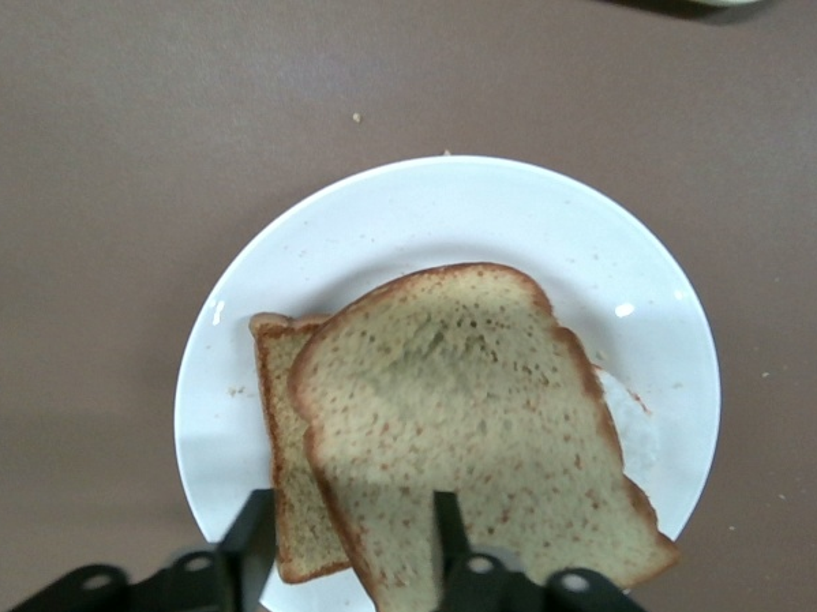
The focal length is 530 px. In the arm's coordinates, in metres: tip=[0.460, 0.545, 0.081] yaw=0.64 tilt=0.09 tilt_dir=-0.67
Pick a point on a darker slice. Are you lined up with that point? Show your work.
Darker slice: at (293, 464)
Going straight down, the gripper lands at: (359, 483)
Offset right in the image ≈ -0.025 m
Offset up in the image ≈ 0.001 m
Image right, in the arm's axes = (cos(yaw), sin(yaw)) = (cos(0.64), sin(0.64)) = (0.802, 0.597)
Image up, in the arm's axes = (-sin(yaw), cos(yaw)) = (-0.597, 0.802)
Move = offset right · image right + offset up · image up = -0.025 · (0.802, 0.597) + 0.001 · (-0.597, 0.802) = (-0.021, -0.014) m
New position = tip + move = (0.460, 0.545) + (-0.021, -0.014) = (0.439, 0.531) m
Length of the move = √((-0.021)² + (-0.014)²) = 0.025 m
Lined up (within 0.02 m)? 0.025 ≥ 0.02, so no
